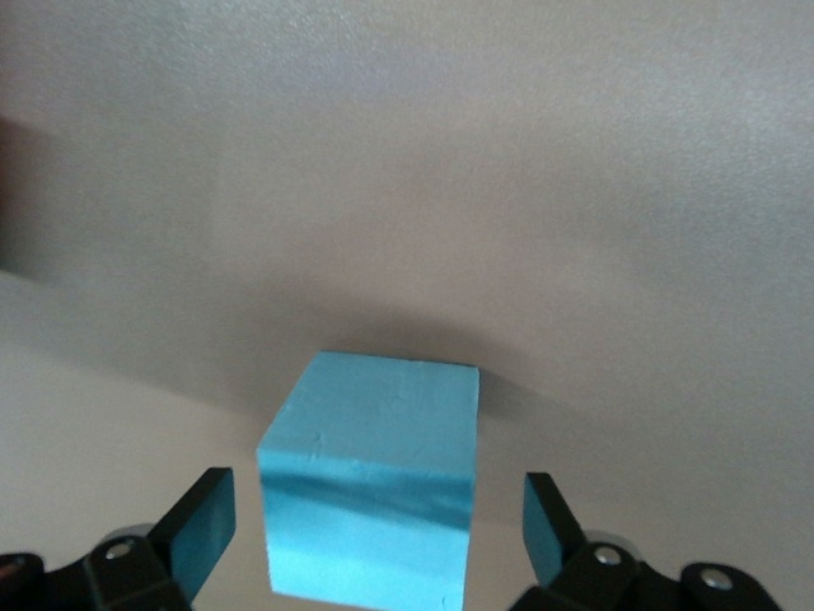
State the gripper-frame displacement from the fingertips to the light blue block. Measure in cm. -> 0.2 left; 2.5 up; 2.6 back
